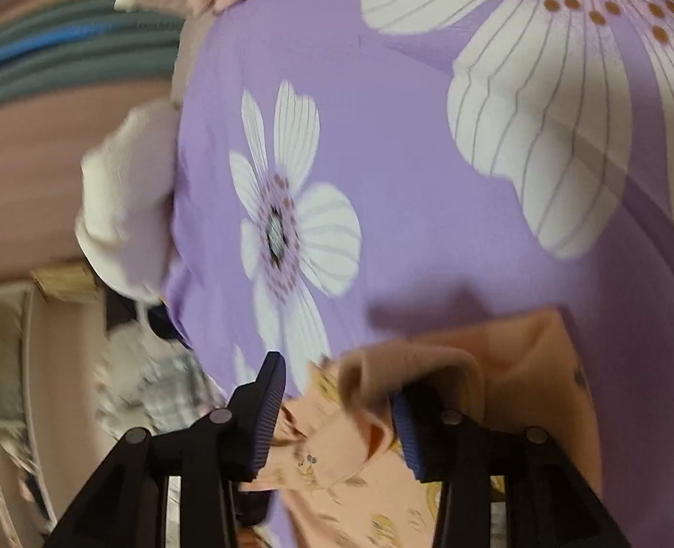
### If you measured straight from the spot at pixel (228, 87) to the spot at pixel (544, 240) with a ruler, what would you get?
31.1 cm

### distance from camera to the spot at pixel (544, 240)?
7.8 cm

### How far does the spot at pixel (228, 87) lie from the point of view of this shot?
25.0 cm

